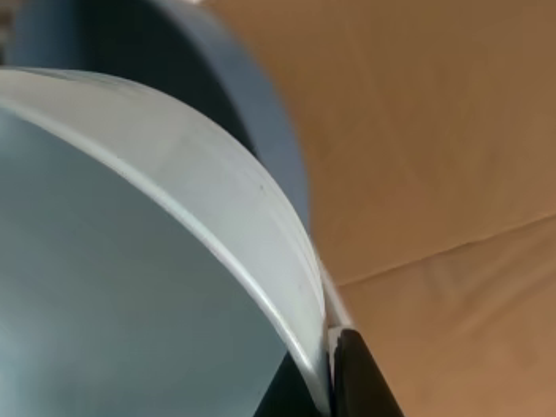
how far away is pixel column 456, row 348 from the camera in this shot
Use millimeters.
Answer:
Maybe 601 millimeters.
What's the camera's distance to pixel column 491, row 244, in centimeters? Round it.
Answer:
It's about 55 centimeters away.
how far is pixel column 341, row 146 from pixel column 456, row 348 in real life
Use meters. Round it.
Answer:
Straight line: 0.28 meters.
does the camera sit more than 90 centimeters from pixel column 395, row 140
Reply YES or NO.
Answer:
NO
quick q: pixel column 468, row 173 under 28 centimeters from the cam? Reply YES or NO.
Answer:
NO
